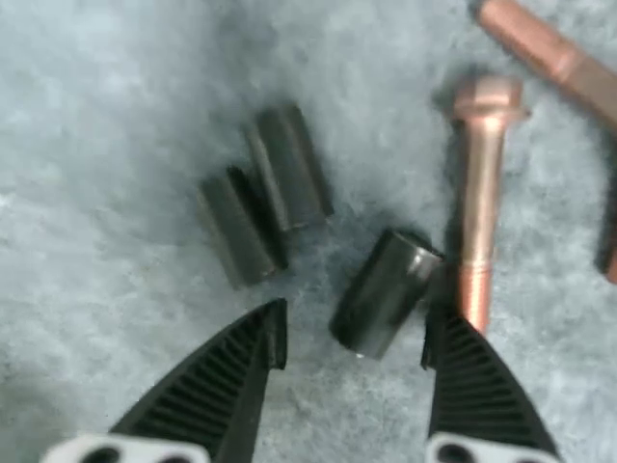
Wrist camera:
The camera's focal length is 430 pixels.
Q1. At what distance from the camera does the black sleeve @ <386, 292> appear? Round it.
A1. Around 4in

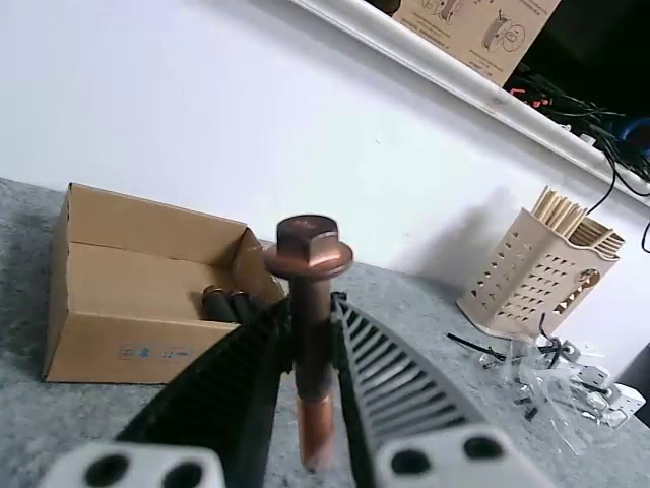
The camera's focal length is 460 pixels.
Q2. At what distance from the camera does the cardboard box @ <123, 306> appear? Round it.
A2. Around 13in

